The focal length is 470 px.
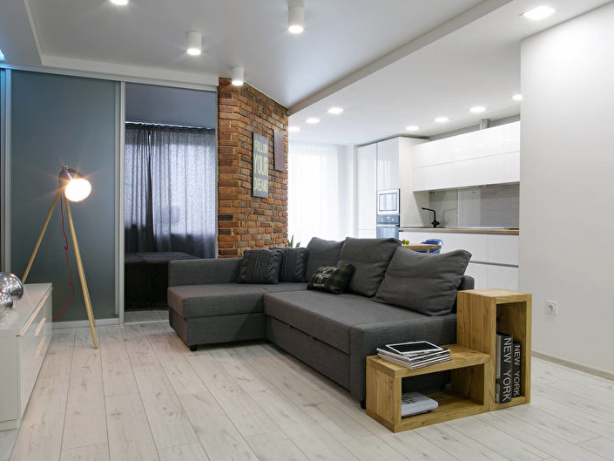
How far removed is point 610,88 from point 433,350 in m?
2.14

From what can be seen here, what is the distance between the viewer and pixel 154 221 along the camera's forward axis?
16.4 ft

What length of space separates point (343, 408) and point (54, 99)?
402 centimetres

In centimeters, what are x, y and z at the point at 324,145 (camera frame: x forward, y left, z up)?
(834, -31, 149)

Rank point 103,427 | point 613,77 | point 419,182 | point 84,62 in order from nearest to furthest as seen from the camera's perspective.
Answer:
point 103,427
point 613,77
point 84,62
point 419,182

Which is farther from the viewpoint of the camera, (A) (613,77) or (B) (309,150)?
(B) (309,150)

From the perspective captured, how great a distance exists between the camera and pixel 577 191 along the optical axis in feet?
10.8

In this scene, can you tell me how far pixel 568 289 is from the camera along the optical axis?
334 centimetres

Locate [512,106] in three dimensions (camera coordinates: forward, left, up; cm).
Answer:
(571, -246, 148)

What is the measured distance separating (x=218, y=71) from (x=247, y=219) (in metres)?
1.60

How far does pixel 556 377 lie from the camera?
3130 millimetres

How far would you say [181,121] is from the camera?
16.9 ft

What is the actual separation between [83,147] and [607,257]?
4587 mm

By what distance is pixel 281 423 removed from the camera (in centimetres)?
241

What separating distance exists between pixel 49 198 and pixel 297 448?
3.68 m

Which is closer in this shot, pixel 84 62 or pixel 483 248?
pixel 84 62

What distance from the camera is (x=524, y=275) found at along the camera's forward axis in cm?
364

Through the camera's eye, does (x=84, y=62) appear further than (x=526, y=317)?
Yes

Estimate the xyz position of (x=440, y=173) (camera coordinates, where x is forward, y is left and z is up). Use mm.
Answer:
(6779, -1899, 807)

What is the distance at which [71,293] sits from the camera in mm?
4638

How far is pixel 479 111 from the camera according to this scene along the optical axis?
5.90 m

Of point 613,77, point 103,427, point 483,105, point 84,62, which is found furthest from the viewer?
point 483,105

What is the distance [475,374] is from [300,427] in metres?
1.03
